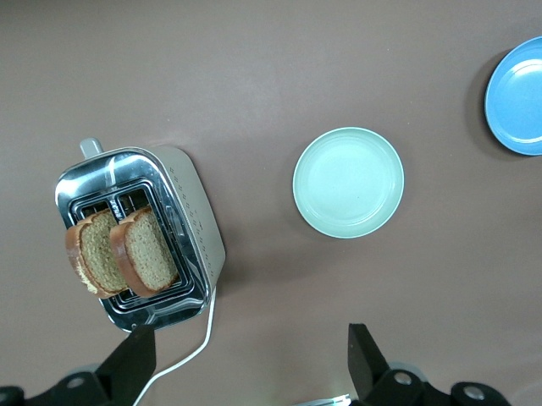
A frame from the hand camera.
Relative to the toaster, does the gripper go away from or toward it when sliding slightly left in the camera's view? -> Toward.
If the gripper swept sideways toward the toaster, which of its sides, left or right, would the gripper reach first, as seen from the camera? -> Right.
